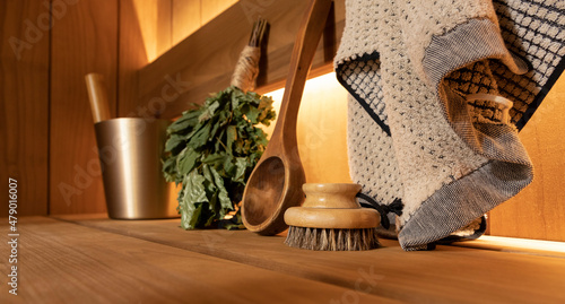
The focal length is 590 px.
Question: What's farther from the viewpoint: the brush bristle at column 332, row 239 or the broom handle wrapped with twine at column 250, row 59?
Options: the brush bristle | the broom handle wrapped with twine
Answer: the broom handle wrapped with twine

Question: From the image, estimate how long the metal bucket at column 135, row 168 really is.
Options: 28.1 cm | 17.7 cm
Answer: 17.7 cm

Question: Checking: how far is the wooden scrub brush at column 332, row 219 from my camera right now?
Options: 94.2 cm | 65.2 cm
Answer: 65.2 cm

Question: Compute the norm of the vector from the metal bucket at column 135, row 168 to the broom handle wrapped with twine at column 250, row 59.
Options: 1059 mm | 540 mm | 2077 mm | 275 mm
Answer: 275 mm

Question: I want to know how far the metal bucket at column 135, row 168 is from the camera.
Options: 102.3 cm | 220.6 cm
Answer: 102.3 cm

